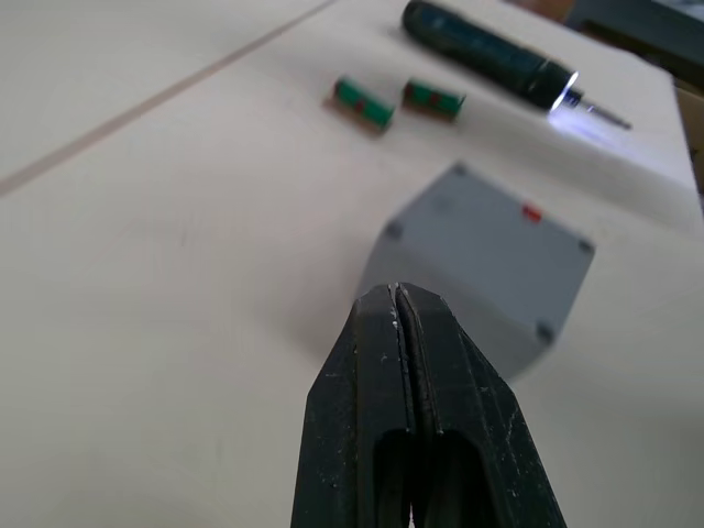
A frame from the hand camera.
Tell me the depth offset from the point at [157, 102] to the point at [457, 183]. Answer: -6.0 centimetres.
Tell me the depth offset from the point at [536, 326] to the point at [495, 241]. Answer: 2.5 centimetres.
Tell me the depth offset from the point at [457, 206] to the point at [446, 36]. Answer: 21.8 centimetres.
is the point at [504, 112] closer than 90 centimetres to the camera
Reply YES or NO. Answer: YES.
